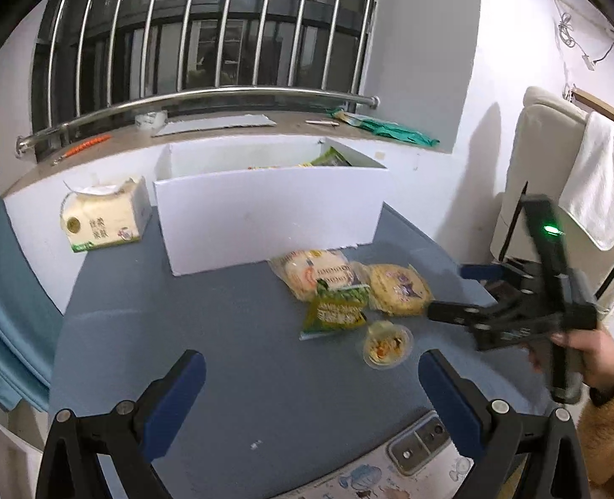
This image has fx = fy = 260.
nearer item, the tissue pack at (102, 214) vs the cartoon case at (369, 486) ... cartoon case
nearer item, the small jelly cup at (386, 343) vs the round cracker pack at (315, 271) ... small jelly cup
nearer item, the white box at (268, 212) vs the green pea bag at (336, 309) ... green pea bag
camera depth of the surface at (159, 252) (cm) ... 31.5
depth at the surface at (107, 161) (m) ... 0.344
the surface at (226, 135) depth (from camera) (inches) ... 16.7
